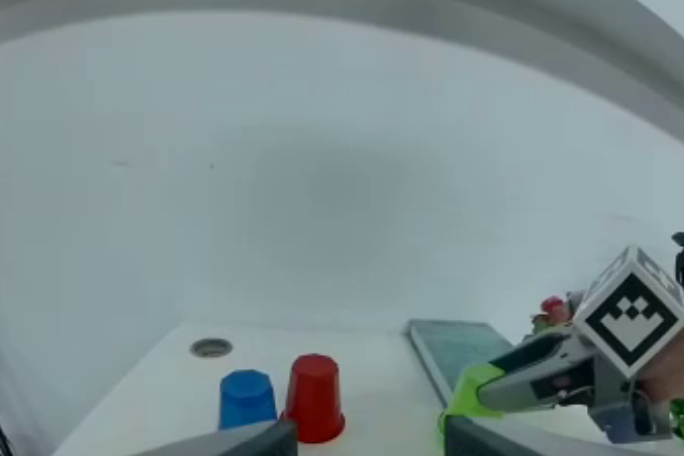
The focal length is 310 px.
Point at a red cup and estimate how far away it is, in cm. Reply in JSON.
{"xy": [313, 393], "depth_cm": 29.7}
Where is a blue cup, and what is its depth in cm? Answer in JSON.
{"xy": [243, 393], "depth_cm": 25.2}
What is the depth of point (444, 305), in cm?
60.7
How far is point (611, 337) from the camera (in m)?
0.195
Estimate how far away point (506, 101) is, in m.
0.530
